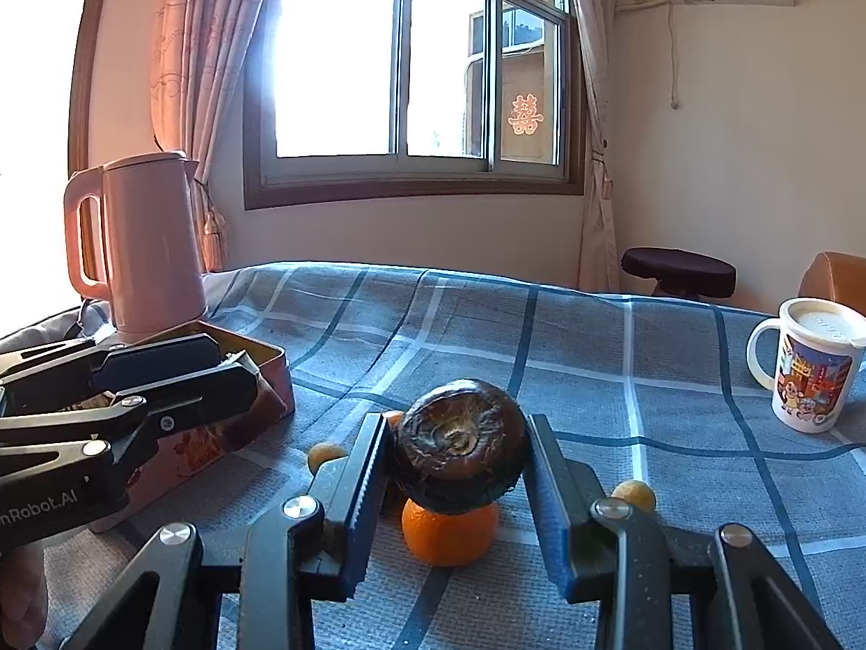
An arrow in the image starts at the pink kettle at (147, 226) and ends at the mug at (816, 355). Ignoring vertical movement, which way does it point, left or right?
right
Scanning the image from right to left, is the pink kettle at (147, 226) passed before the mug at (816, 355)?
no
Stretching a string straight from the camera to each, which of the mug at (816, 355) or the dark wrinkled round fruit at (460, 446) needs less string?
the dark wrinkled round fruit
If you rotated this photo by 180 degrees, would the dark wrinkled round fruit at (460, 446) be the lower of the two, compared with the pink kettle at (147, 226)?
no
